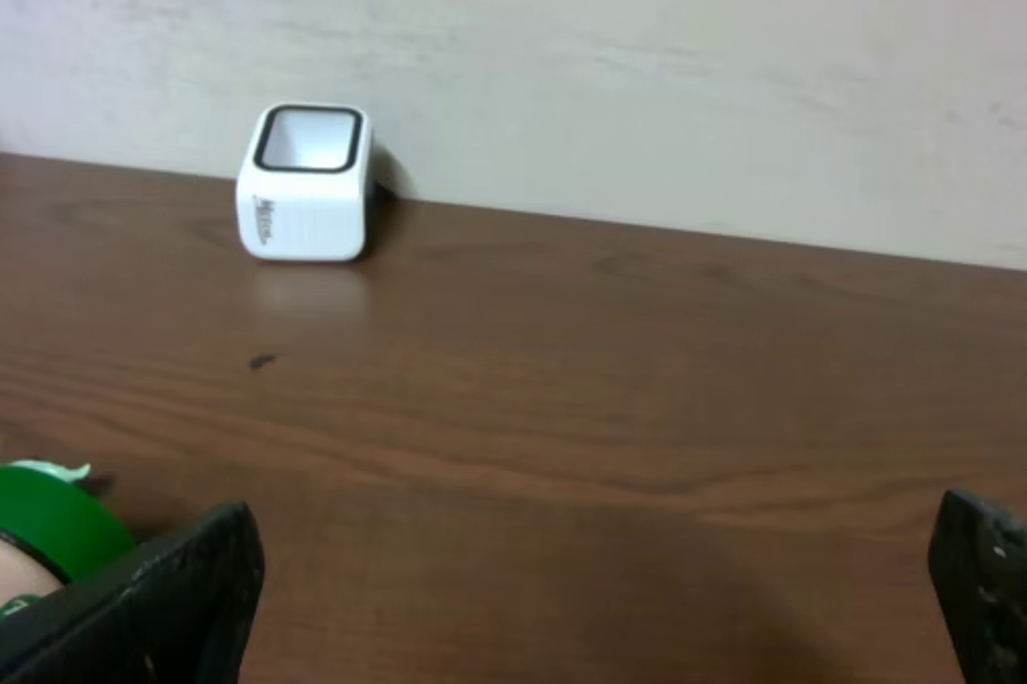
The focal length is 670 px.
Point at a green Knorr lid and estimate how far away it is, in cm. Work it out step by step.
Location: (19, 500)
Edges: (25, 545), (58, 479)
Size in the image = √((58 − 25)² + (545 − 479)²) = 74 px
Real size ≈ 2.3 cm
Depth = focal length × real size / size in the image = 670 × 2.3 / 74 = 20.8 cm
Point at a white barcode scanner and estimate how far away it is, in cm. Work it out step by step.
Location: (300, 185)
Edges: (238, 182), (367, 182)
Size in the image = 367 − 238 = 129 px
Real size ≈ 8.8 cm
Depth = focal length × real size / size in the image = 670 × 8.8 / 129 = 45.7 cm
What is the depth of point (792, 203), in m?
0.596
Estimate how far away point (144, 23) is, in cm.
55.4
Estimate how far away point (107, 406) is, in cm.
34.3
